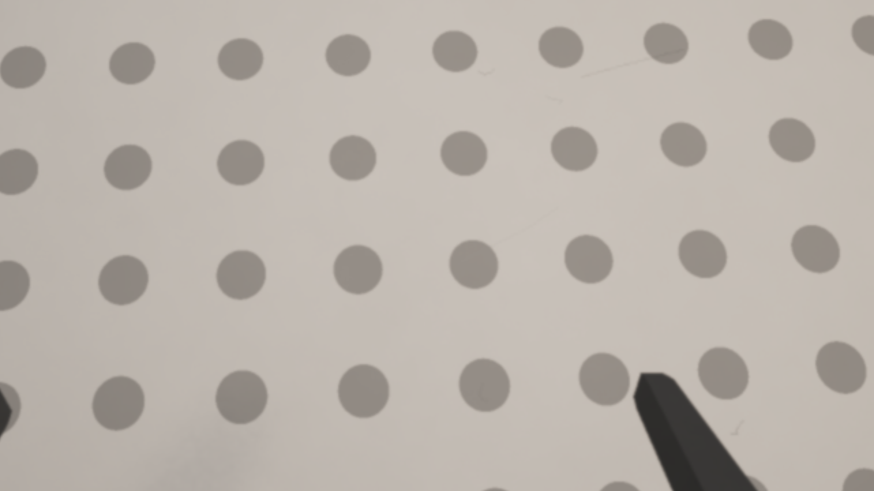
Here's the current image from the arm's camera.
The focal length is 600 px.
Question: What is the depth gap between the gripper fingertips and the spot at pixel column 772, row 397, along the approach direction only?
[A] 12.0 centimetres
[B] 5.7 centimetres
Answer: B

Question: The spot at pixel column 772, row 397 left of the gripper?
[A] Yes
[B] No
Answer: B

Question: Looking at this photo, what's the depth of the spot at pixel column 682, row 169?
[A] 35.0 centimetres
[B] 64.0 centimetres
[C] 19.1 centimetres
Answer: C

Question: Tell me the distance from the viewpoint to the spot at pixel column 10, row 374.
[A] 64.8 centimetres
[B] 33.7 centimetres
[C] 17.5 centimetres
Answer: C

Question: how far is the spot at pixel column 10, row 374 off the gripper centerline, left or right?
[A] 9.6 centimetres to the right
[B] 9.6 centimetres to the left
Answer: B

